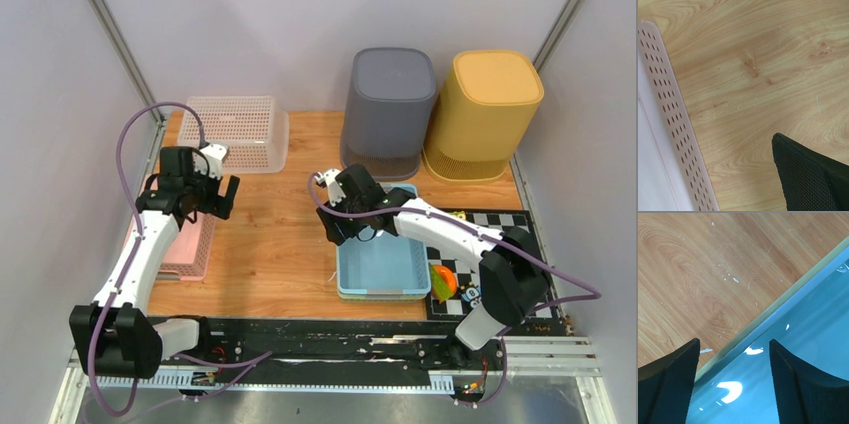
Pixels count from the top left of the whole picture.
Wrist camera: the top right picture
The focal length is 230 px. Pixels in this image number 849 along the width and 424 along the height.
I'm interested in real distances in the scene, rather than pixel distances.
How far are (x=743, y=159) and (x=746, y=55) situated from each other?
137 mm

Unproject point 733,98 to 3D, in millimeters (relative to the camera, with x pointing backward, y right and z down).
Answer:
(-303, -14, -9)

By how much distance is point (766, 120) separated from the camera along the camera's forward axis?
30.7cm

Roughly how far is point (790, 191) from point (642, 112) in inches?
6.23

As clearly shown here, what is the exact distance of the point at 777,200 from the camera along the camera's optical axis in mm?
317

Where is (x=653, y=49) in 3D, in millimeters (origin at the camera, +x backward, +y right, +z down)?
(-261, -107, -67)

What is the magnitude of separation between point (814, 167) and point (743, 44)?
226mm

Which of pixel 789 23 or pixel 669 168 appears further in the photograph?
pixel 789 23

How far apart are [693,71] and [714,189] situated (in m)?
0.163

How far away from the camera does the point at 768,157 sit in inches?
12.27

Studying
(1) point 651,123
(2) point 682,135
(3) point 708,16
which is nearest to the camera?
(1) point 651,123

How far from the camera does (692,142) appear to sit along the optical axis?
0.297m

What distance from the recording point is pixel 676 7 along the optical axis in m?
0.289

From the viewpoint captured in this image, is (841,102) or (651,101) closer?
(651,101)

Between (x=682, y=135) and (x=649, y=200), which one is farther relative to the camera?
(x=682, y=135)

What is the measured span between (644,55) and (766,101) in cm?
16.0

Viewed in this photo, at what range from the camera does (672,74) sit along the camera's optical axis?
293mm

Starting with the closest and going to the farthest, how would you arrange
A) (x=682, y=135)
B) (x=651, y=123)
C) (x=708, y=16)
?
(x=651, y=123), (x=682, y=135), (x=708, y=16)

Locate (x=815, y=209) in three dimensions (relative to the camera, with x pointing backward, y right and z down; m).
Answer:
(-0.097, 0.028, 0.042)

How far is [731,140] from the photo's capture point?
1.008ft

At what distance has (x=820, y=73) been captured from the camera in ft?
1.001

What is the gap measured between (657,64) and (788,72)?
16.3 cm

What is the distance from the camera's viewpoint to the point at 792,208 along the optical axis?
4.71 inches
